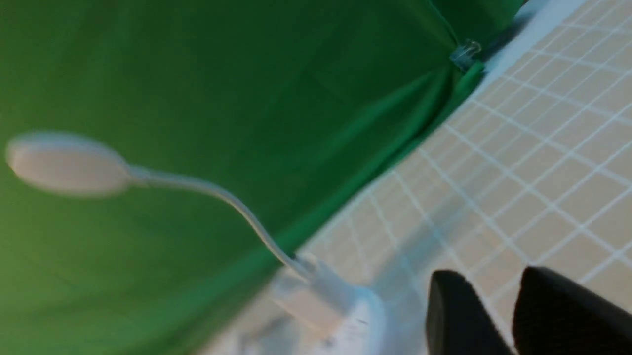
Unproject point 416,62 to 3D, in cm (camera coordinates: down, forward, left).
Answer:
(-17.6, 64.3, -13.1)

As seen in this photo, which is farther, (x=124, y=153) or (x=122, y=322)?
(x=122, y=322)

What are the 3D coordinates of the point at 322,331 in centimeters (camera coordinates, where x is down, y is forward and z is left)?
(15.2, 46.9, 0.3)

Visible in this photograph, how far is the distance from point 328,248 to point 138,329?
361mm

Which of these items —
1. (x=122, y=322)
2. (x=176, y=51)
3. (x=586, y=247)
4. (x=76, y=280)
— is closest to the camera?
(x=586, y=247)

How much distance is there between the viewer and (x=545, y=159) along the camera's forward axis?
0.44 m

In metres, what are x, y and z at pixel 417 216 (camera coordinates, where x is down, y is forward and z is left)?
(0.037, 0.533, -0.110)

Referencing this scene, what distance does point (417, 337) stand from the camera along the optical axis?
0.41 metres

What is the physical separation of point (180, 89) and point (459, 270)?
1.395ft

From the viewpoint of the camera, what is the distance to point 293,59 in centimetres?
61.3

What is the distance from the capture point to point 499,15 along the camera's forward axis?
649 mm

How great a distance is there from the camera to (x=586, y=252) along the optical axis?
1.099 feet

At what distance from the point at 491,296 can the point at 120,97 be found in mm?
509

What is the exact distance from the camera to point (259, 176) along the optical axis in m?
0.68

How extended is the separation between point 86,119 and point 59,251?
0.20m

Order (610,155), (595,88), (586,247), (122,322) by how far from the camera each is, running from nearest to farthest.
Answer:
(586,247) < (610,155) < (595,88) < (122,322)

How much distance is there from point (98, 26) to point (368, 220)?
16.53 inches

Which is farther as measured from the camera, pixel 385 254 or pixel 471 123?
pixel 471 123

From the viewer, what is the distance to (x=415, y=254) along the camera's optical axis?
48.6 centimetres

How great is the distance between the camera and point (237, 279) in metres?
0.72

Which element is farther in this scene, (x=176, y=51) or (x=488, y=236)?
(x=176, y=51)

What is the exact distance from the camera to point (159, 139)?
629mm
